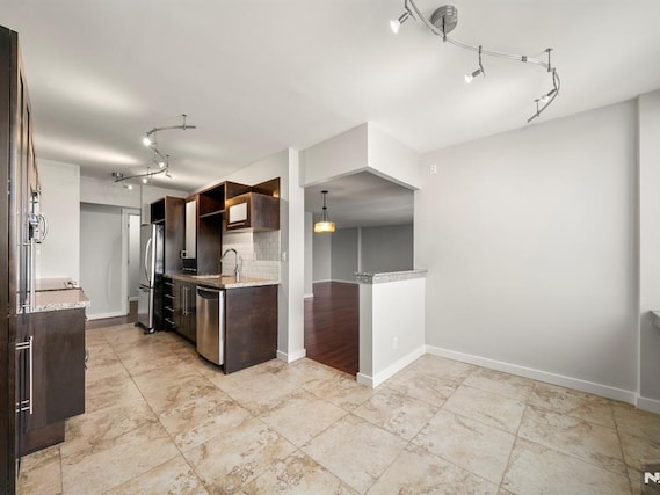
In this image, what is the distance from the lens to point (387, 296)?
2.78 meters

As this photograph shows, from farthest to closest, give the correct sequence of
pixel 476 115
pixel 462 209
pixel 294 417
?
pixel 462 209
pixel 476 115
pixel 294 417

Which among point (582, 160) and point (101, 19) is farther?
point (582, 160)

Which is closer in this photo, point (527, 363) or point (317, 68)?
point (317, 68)

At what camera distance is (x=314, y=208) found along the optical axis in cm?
741

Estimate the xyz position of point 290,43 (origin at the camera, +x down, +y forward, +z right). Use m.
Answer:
(-1.29, 1.73, -0.24)

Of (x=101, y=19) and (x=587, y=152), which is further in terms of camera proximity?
(x=587, y=152)

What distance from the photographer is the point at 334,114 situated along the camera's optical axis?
2.58 meters

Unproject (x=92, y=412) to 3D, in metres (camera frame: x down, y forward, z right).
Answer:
(1.32, 2.30, -1.90)

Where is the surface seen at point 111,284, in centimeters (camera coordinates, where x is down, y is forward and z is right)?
(75, 575, -437)

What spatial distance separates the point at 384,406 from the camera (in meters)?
2.24

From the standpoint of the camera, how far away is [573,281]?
243cm

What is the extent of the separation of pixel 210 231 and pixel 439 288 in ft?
11.4

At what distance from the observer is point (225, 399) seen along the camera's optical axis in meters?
2.43

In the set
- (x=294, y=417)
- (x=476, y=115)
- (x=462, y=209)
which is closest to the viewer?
(x=294, y=417)

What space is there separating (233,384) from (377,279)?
173cm

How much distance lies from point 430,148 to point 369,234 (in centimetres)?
840

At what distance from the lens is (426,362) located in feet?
10.3

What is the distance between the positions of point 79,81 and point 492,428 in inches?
159

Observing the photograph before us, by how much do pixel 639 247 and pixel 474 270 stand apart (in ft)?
4.28

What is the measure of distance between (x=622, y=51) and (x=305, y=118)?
2.35 metres

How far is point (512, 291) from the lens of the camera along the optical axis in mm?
2777

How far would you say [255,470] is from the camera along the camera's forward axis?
1.62 m
